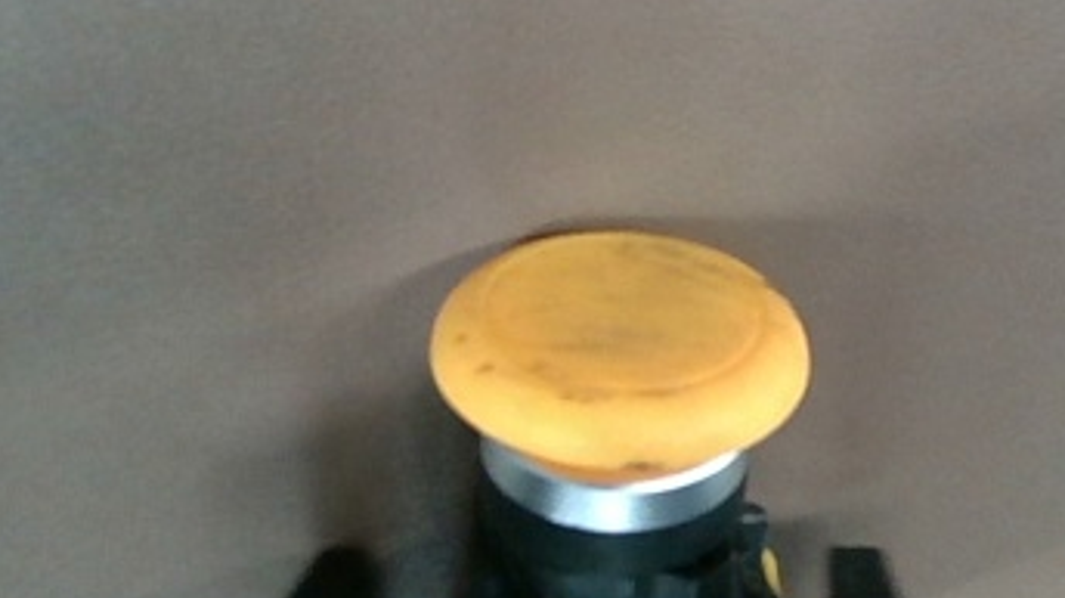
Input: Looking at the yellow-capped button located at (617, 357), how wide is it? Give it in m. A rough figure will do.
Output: 0.04 m
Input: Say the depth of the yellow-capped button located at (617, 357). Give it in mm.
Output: 116 mm
